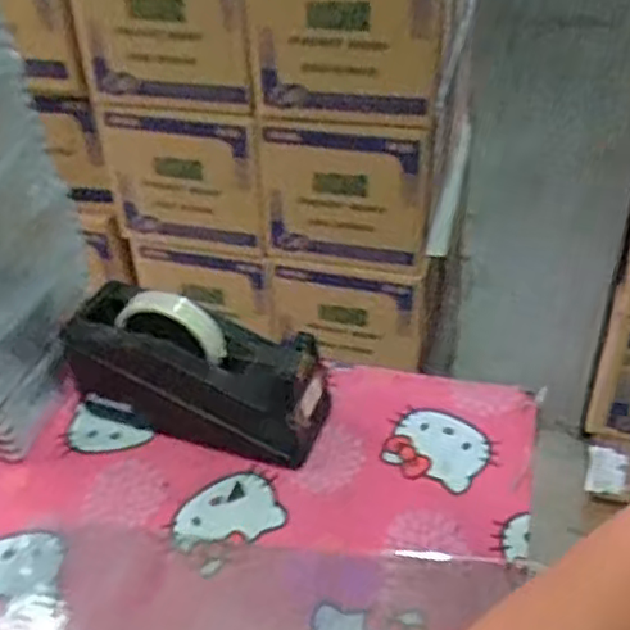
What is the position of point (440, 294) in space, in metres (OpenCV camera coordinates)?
(0.247, -0.040, 1.543)

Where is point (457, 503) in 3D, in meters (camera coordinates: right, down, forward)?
(0.106, 0.140, 0.585)

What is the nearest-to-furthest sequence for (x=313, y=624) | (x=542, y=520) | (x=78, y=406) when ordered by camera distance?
(x=313, y=624), (x=78, y=406), (x=542, y=520)

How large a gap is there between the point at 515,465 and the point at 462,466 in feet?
0.131

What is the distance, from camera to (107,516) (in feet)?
1.955

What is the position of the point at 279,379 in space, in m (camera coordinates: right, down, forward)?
(-0.026, 0.046, 0.570)

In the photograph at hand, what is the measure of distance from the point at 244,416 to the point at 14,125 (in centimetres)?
27.0

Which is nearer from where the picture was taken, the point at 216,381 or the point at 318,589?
the point at 318,589

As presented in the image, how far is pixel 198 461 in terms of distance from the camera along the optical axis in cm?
63.0

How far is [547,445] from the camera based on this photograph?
1.651 metres

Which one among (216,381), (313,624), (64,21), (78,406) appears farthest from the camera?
(64,21)

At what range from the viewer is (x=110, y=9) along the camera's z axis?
1.303 meters

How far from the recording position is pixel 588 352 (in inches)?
62.27

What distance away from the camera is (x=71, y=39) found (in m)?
1.410

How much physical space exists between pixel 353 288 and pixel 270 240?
184 millimetres

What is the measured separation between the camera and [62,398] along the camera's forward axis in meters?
0.680

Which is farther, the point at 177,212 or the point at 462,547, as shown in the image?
the point at 177,212

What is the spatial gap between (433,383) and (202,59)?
853 millimetres

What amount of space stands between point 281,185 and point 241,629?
1002 mm

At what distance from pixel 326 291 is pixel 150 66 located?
52.1 centimetres

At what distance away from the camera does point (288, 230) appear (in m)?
1.472

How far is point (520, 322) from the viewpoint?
154.0cm

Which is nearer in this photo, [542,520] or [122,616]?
[122,616]
